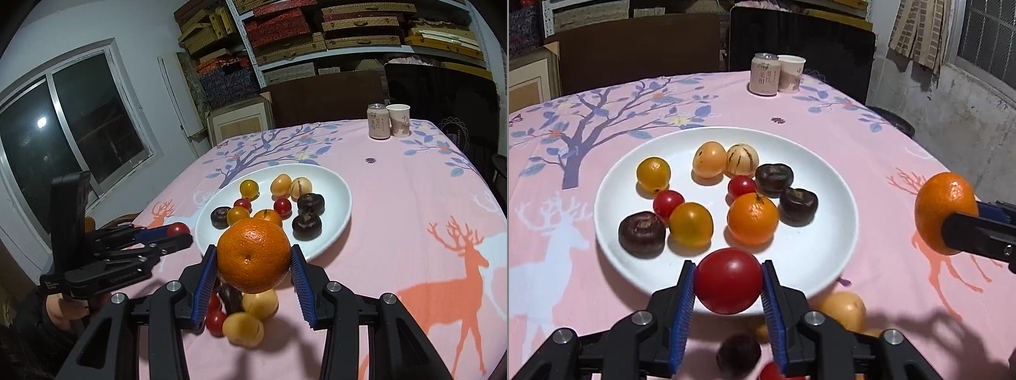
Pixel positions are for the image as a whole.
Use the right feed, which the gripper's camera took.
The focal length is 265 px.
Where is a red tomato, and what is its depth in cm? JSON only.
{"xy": [728, 281], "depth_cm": 10.4}
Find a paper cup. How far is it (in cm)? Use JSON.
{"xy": [790, 73], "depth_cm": 54.0}
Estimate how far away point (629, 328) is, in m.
0.07
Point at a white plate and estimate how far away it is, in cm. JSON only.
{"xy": [834, 247], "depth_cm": 22.4}
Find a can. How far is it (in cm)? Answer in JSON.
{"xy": [764, 73], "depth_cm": 51.5}
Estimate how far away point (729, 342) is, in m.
0.16
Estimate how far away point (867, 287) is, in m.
0.22
